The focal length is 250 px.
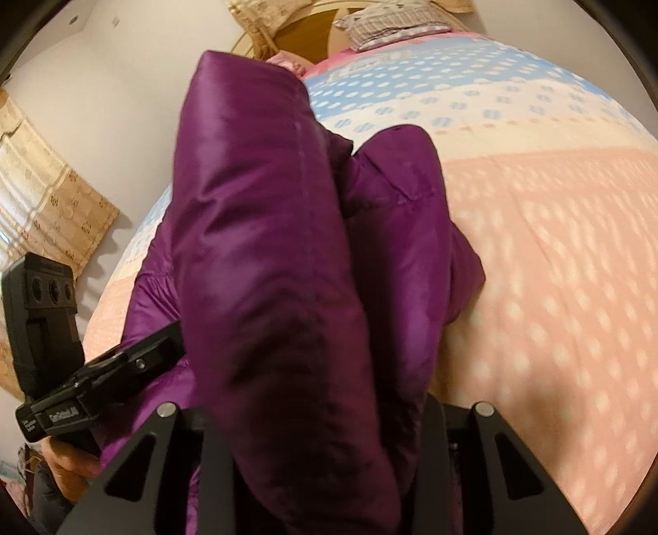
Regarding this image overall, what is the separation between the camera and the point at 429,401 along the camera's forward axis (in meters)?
0.070

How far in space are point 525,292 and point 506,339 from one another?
0.026 metres

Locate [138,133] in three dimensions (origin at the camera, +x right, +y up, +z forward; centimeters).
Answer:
(-146.5, 118.7, 135.2)

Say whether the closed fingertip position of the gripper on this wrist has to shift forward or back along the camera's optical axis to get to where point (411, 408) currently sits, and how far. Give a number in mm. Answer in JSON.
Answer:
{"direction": "back", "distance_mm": 63}

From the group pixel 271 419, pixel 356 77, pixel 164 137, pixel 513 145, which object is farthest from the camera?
pixel 164 137

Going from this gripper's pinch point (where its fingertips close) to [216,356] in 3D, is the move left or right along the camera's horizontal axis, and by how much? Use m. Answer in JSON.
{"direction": "left", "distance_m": 0.025}

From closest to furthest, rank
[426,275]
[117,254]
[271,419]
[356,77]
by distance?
[271,419]
[426,275]
[356,77]
[117,254]

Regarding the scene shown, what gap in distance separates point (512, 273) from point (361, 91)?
1.538 ft

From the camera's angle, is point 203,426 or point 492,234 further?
point 492,234

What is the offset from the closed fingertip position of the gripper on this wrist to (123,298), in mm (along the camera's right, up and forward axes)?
(-435, -2, 296)

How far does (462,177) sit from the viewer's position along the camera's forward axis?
156 millimetres

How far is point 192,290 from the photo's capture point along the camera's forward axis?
5.6cm

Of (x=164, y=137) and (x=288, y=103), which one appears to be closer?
(x=288, y=103)

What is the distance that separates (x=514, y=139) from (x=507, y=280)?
159mm

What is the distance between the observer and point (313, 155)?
0.065 m

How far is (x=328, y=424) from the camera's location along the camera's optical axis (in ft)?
0.163

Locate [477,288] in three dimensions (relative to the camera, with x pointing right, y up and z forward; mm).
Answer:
(75, -4, 104)

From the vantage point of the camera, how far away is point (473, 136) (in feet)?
0.580

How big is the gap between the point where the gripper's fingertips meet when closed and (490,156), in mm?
197

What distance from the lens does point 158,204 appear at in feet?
2.475

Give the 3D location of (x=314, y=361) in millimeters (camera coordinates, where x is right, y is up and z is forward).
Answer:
(-1, -18, 54)

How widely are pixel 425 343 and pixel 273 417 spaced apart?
0.047m

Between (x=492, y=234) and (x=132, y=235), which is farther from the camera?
(x=132, y=235)

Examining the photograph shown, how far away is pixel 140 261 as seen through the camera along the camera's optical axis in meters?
0.482

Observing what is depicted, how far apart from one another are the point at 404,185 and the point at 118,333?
19.49 inches

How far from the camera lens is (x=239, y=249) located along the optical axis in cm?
5.4

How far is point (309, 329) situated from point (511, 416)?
93mm
